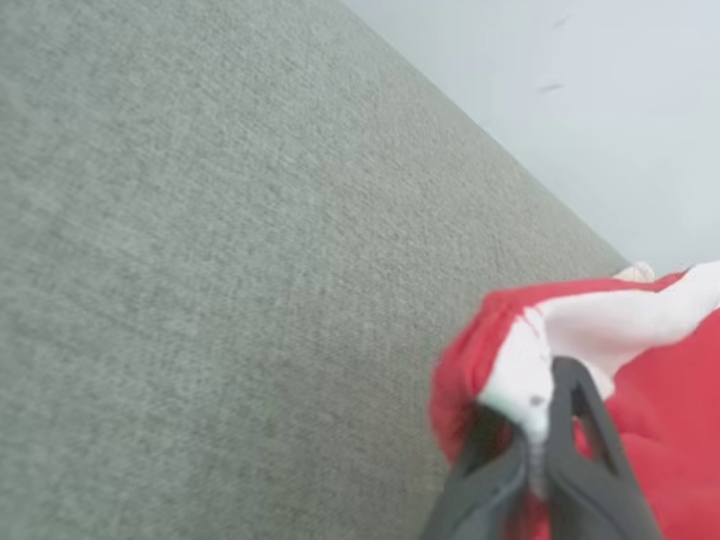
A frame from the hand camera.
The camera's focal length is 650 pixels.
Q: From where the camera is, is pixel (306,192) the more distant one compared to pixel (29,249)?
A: yes
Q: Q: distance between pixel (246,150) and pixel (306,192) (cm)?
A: 1.7 centimeters
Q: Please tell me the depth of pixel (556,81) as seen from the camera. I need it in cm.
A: 46.3 centimeters
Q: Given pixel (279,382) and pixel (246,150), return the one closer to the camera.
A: pixel (279,382)
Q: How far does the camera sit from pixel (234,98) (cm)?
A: 17.9 centimeters
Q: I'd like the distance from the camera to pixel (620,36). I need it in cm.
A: 43.6 centimeters
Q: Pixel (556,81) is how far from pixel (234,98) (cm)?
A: 34.5 centimeters
